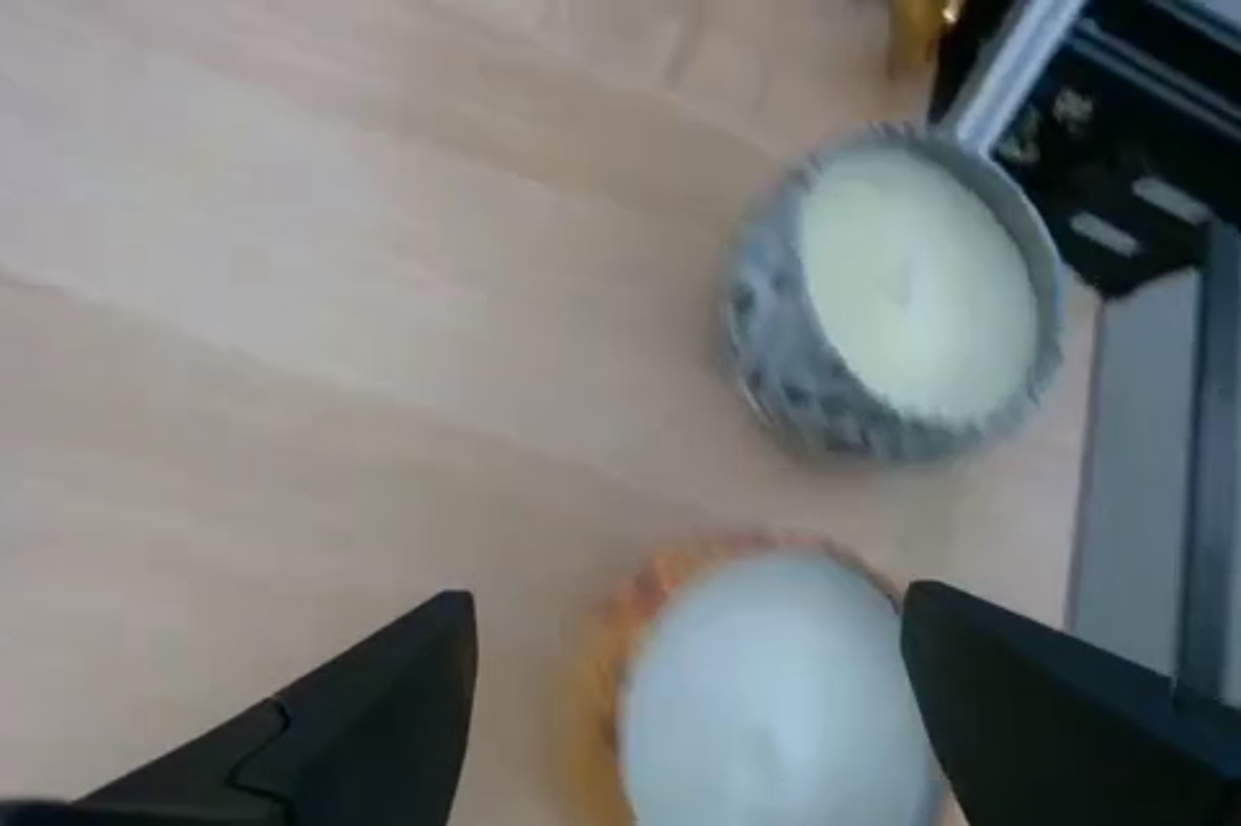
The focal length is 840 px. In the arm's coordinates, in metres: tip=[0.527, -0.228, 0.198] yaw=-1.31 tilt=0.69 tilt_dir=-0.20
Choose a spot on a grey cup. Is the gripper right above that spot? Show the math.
Grey cup: at (897, 294)
Spot straight below the gripper: (594, 631)
Error right in the picture ≈ 0.050 m
Error up in the picture ≈ 0.061 m
Picture right, in the arm's axes = (cos(yaw), sin(yaw)) = (cos(-1.31), sin(-1.31)) = (0.258, -0.966)
Picture up, in the arm's axes = (-sin(yaw), cos(yaw)) = (0.966, 0.258)
Move = error right × picture right + error up × picture up = 0.050 × (0.258, -0.966) + 0.061 × (0.966, 0.258) = (0.072, -0.033) m
Goal = tip + move = (0.527, -0.228) + (0.072, -0.033) = (0.599, -0.261) m
Distance to move = √(0.072² + (-0.033)²) = 0.079 m
Lined up (within 0.02 m)? 0.079 ≥ 0.02, so no
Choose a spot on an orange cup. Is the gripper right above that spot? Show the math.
Orange cup: at (768, 732)
Spot straight below the gripper: (594, 631)
Error right in the picture ≈ 0.023 m
Error up in the picture ≈ -0.015 m
Picture right, in the arm's axes = (cos(yaw), sin(yaw)) = (cos(-1.31), sin(-1.31)) = (0.258, -0.966)
Picture up, in the arm's axes = (-sin(yaw), cos(yaw)) = (0.966, 0.258)
Move = error right × picture right + error up × picture up = 0.023 × (0.258, -0.966) + (-0.015) × (0.966, 0.258) = (-0.009, -0.026) m
Goal = tip + move = (0.527, -0.228) + (-0.009, -0.026) = (0.518, -0.254) m
Distance to move = √((-0.009)² + (-0.026)²) = 0.028 m
Lined up (within 0.02 m)? 0.028 ≥ 0.02, so no
